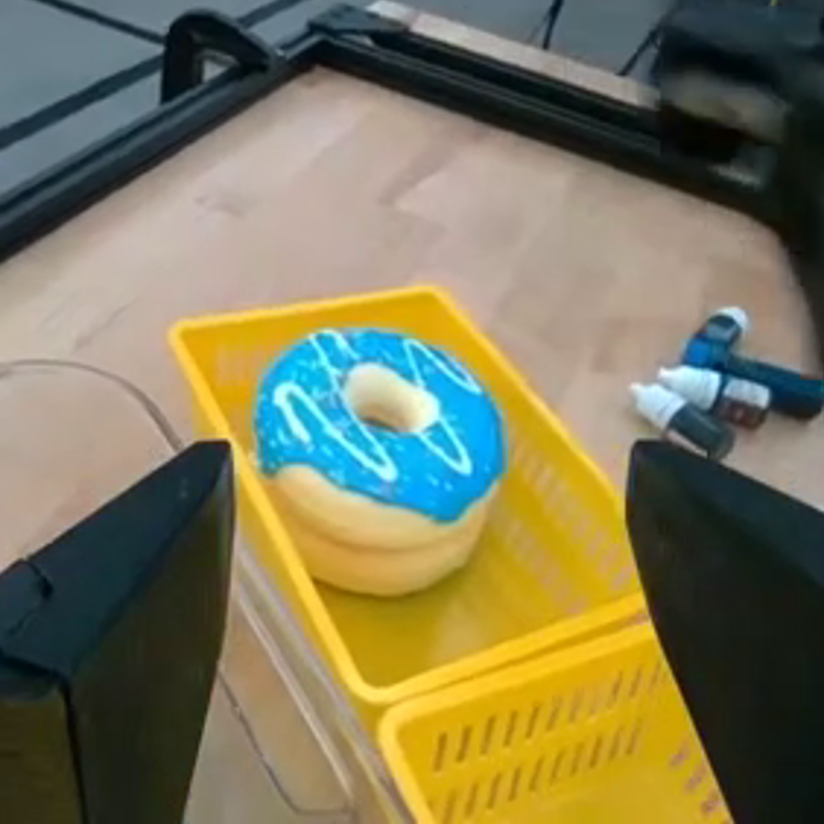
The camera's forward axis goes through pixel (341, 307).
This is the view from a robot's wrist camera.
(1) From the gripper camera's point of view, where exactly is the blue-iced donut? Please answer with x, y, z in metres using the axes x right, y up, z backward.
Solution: (0.012, -0.045, -0.284)
